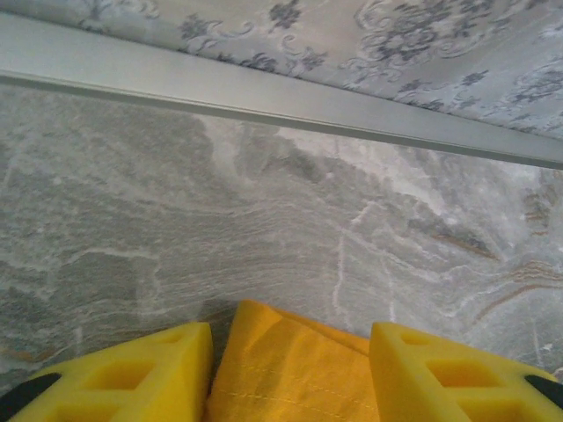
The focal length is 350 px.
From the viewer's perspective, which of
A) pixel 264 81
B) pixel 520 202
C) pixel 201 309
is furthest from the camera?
pixel 520 202

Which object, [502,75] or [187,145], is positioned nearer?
[187,145]

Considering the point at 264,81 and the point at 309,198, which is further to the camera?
the point at 264,81

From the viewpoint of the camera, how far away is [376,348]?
8.4 centimetres

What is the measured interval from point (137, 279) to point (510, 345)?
0.590 ft

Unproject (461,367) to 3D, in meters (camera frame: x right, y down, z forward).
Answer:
(0.033, 0.030, 0.065)

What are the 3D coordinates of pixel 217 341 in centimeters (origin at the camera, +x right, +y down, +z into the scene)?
(-2.0, 3.8, 10.1)

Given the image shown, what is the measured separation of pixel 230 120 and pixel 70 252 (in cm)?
6.4

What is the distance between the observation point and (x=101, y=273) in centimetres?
9.0

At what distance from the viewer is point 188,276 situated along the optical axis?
0.332 ft

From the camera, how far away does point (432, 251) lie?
0.157m

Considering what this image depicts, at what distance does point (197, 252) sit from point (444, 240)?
118 millimetres

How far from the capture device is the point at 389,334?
0.254 feet

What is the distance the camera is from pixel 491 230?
0.607 feet

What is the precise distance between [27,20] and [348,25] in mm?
107

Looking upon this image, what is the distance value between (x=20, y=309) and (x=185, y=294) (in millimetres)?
39

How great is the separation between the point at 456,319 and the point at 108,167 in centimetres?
15.3

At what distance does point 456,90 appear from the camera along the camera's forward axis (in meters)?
0.191

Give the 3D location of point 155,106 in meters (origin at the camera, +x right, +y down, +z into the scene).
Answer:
(-0.041, -0.033, 0.108)

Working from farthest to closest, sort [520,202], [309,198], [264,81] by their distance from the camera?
1. [520,202]
2. [264,81]
3. [309,198]

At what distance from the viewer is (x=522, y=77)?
7.27 inches

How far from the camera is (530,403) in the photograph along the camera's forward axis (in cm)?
5.3

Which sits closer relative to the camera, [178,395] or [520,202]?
[178,395]
